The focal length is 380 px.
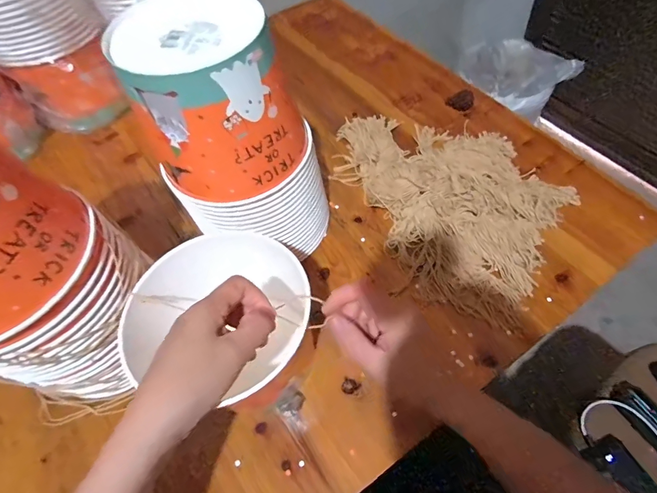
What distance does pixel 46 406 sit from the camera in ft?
1.488

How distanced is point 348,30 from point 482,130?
0.403 meters

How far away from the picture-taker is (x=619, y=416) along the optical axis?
1.970ft

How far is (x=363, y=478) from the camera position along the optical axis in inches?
14.59

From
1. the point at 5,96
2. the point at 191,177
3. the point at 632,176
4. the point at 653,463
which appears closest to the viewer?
the point at 191,177

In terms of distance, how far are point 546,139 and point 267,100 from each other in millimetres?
455

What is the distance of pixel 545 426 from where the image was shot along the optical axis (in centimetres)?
36.8

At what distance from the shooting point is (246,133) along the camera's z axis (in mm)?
344

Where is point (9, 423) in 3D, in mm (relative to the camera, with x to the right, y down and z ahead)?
(-339, 189, 443)

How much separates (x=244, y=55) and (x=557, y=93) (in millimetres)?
1476

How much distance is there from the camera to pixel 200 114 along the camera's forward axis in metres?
0.318

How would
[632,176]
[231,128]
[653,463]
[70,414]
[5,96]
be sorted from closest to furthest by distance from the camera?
[231,128]
[70,414]
[653,463]
[5,96]
[632,176]

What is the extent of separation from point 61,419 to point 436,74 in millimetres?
745

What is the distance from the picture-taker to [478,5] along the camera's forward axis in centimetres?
110.0

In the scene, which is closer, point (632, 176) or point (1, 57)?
point (1, 57)

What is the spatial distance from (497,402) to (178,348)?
0.320m

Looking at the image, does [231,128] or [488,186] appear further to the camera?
[488,186]

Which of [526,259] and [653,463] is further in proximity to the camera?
[653,463]

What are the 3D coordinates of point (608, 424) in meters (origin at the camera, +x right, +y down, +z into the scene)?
(0.473, 0.300, 0.602)

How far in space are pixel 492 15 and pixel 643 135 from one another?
0.640m

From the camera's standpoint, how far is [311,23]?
818 mm

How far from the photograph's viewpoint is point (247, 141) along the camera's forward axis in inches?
13.75

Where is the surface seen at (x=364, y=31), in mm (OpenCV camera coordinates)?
(78, -459, 809)
